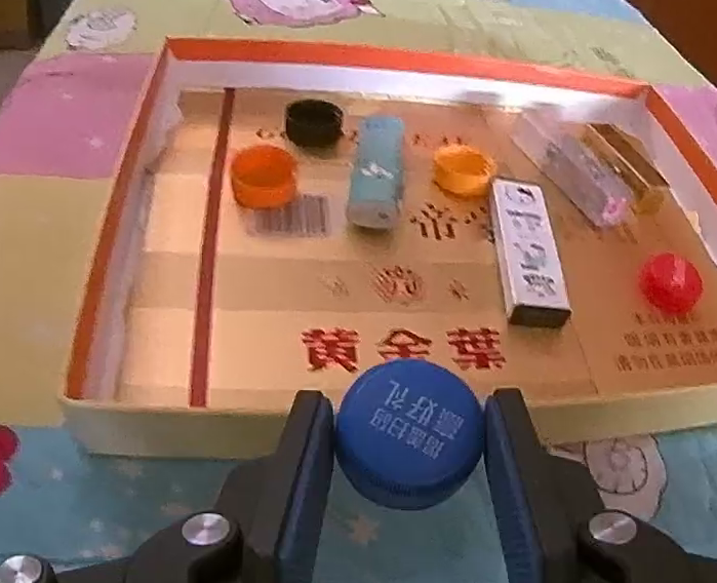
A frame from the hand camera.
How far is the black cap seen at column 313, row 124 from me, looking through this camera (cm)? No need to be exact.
32 centimetres
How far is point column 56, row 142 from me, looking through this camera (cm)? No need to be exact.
29 centimetres
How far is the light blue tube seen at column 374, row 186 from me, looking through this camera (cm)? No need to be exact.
27 centimetres
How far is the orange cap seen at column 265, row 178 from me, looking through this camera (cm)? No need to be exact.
27 centimetres
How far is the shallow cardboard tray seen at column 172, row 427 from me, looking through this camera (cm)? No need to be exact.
18 centimetres
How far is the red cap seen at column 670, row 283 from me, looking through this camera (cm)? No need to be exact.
26 centimetres
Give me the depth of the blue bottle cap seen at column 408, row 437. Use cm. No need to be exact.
12 centimetres
